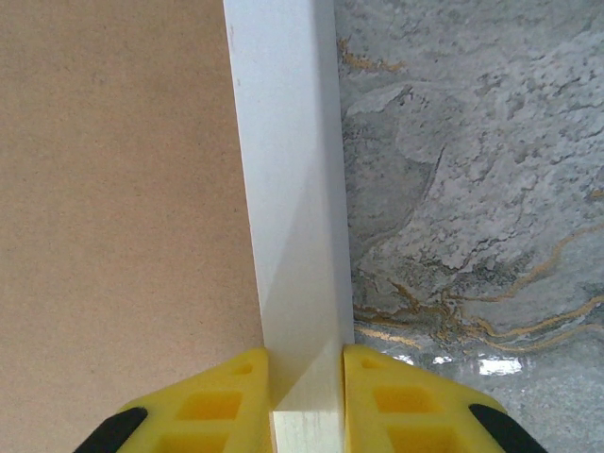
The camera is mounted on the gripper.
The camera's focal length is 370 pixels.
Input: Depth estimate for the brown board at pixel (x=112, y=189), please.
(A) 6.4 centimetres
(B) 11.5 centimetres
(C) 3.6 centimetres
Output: (B)
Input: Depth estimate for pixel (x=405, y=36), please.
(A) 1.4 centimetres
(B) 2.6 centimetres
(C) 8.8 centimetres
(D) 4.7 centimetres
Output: (C)
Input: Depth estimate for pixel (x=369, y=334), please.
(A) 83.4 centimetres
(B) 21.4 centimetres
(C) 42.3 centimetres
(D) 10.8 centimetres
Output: (D)
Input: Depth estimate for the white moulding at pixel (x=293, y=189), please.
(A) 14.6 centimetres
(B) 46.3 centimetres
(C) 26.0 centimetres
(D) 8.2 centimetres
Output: (D)
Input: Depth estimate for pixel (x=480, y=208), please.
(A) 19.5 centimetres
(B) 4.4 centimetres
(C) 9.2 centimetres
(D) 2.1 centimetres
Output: (C)
